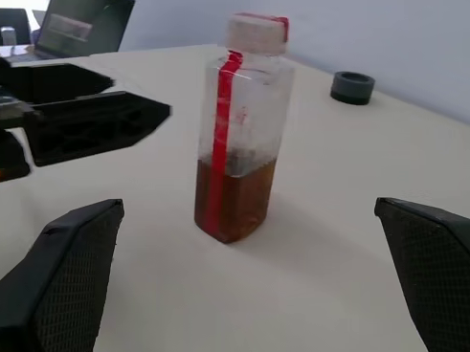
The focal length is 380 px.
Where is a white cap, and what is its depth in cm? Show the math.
Location: (254, 33)
Edges: (228, 31), (287, 37)
Apparent size = √((287 − 228)² + (37 − 31)²) = 59 px
Actual size ≈ 3.5 cm
Depth = focal length × actual size ÷ apparent size = 380 × 3.5 ÷ 59 = 22.5 cm
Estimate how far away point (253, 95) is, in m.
0.225
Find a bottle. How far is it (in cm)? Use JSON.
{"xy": [250, 81], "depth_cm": 21.9}
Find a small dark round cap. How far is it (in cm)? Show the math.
Location: (352, 88)
Edges: (333, 83), (372, 92)
Apparent size = √((372 − 333)² + (92 − 83)²) = 40 px
Actual size ≈ 5.8 cm
Depth = focal length × actual size ÷ apparent size = 380 × 5.8 ÷ 40 = 55.1 cm
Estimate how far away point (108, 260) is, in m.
0.091
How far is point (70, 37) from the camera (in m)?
1.018
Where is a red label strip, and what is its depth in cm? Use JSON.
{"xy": [231, 67], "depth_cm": 22.2}
